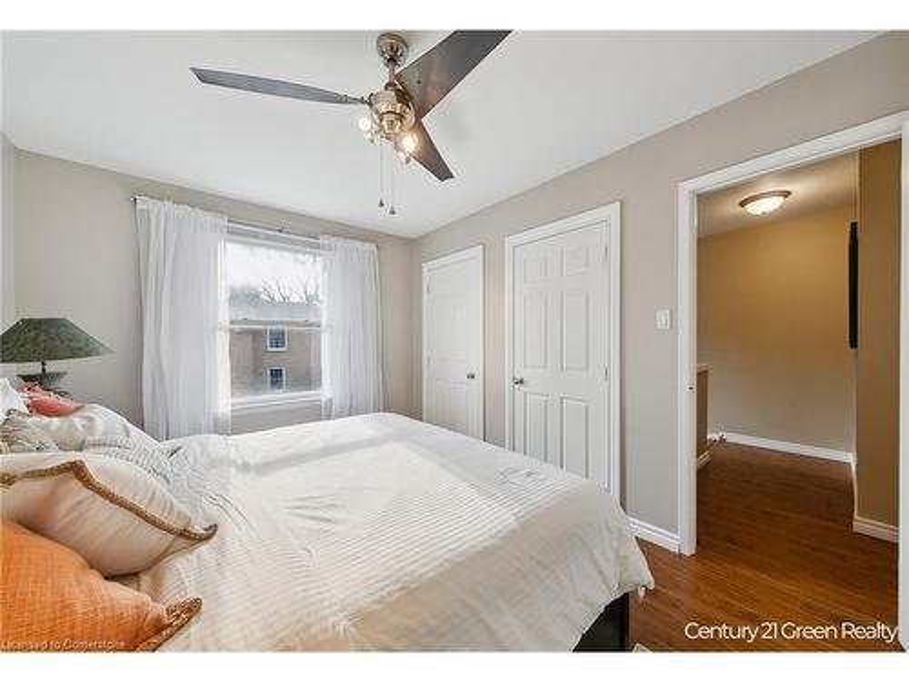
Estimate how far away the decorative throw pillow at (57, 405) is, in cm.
140.3
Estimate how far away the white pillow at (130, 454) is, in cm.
112.8
